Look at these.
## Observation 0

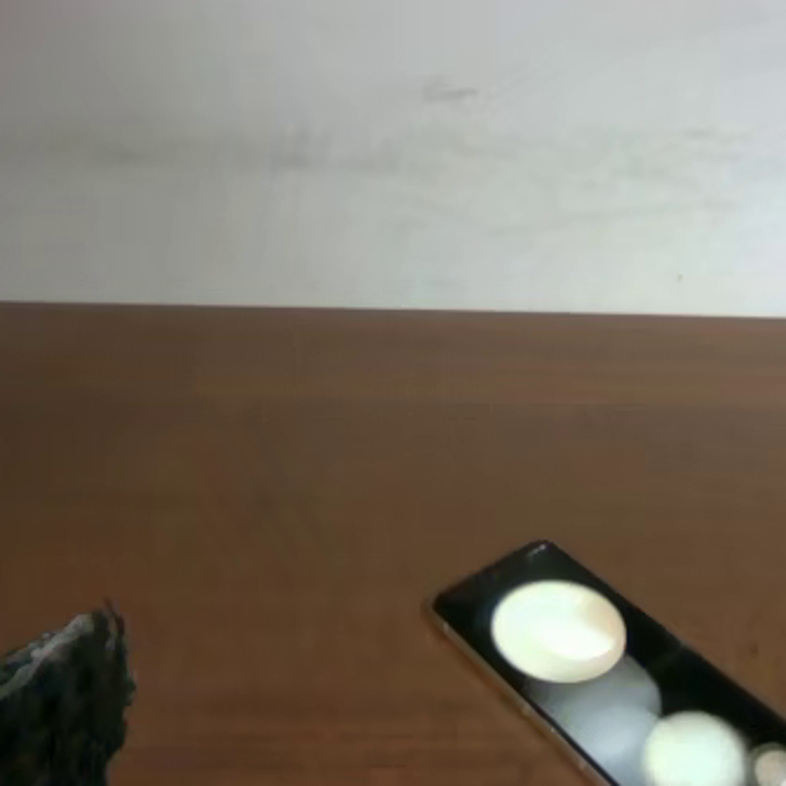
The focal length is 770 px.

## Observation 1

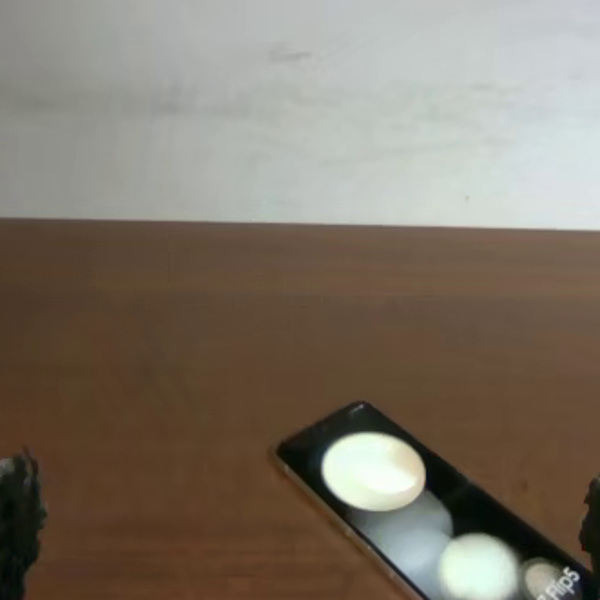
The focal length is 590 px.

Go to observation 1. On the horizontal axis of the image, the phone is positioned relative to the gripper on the right.
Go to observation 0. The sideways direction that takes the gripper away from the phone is left.
